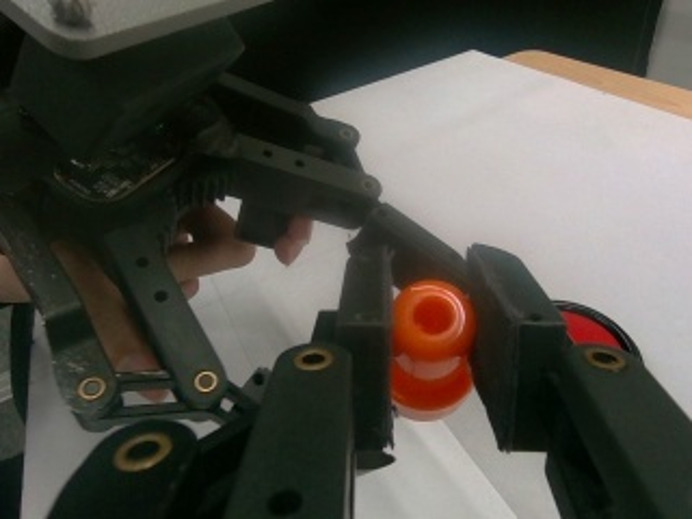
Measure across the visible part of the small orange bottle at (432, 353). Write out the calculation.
True size ≈ 2.8 cm
Edges: (431, 419), (435, 282)
Size in the image = √((435 - 431)² + (419 - 282)²) = 137 px
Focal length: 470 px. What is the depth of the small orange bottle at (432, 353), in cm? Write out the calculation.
Distance = focal length × true size / size in the image = 470 × 2.8 / 137 = 9.6 cm
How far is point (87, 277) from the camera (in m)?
0.117
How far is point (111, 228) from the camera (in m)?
0.113
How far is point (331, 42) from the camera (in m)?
0.567
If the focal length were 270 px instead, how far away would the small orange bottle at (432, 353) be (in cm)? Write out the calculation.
Distance = focal length × true size / size in the image = 270 × 2.8 / 137 = 5.5 cm
